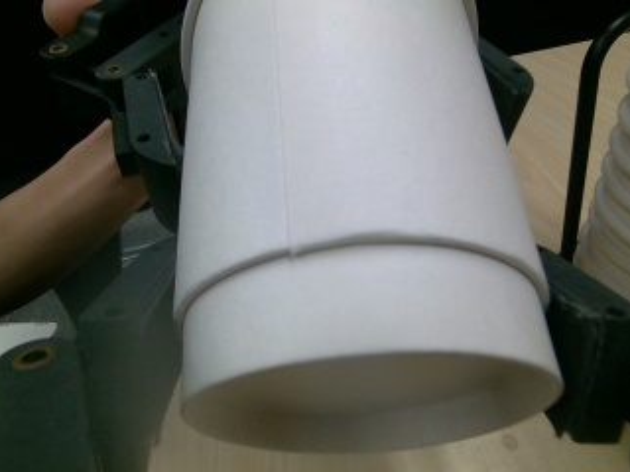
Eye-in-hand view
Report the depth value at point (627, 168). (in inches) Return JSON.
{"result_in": 6.0}
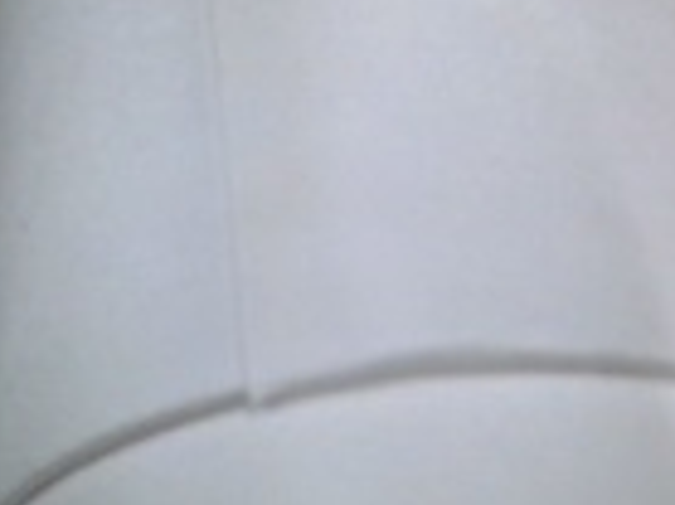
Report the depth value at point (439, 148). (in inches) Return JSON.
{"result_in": 2.3}
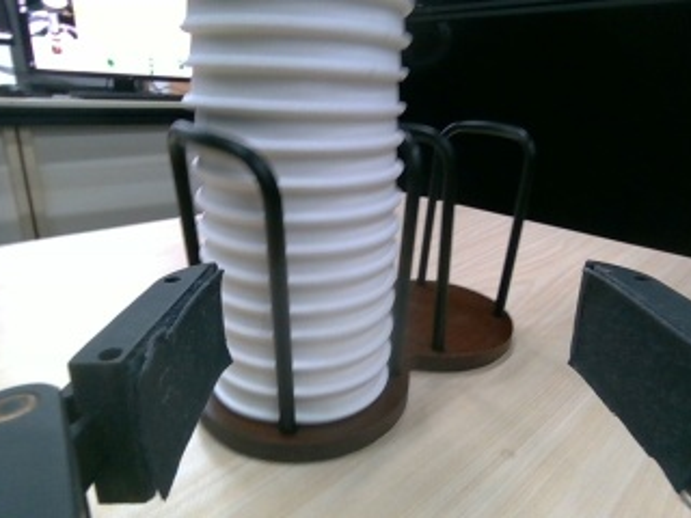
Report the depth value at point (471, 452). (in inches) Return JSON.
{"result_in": 7.9}
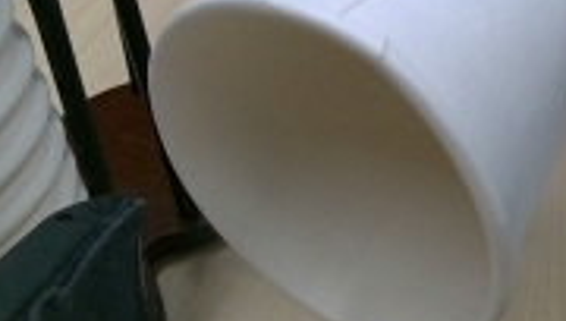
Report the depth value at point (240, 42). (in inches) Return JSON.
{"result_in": 4.9}
